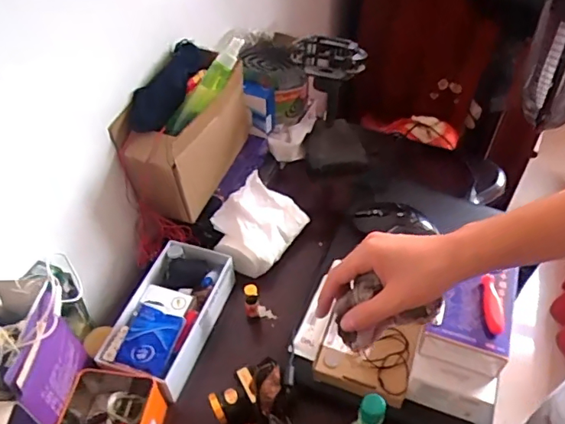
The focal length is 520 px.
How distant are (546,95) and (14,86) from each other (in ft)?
2.690

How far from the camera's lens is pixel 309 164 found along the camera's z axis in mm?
910

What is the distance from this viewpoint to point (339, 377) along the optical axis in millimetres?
605

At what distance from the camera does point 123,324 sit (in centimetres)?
66.1

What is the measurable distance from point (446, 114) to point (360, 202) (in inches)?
27.84

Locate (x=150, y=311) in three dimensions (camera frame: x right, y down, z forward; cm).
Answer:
(-15.8, 12.0, 64.0)

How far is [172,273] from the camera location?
2.334 feet

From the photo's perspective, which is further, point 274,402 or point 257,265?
point 257,265

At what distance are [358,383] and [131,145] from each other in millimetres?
403

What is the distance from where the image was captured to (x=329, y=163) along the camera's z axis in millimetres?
893

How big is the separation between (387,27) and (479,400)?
113.5 centimetres

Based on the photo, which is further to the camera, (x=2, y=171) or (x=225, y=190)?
(x=2, y=171)

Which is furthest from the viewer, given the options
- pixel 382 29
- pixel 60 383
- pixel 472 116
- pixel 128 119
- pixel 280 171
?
pixel 382 29

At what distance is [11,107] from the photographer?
863 millimetres

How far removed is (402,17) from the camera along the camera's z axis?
1.428m

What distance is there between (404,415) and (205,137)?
432mm

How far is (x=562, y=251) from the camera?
16.34 inches

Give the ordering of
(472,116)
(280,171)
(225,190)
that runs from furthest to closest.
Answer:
(472,116) → (280,171) → (225,190)

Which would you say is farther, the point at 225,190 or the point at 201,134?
the point at 225,190

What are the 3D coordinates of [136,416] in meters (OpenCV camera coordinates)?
(-0.160, 0.224, 0.584)

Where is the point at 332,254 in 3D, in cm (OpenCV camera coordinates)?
(7.2, 6.2, 75.3)

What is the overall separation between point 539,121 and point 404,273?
0.546 m

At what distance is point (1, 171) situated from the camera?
38.93 inches
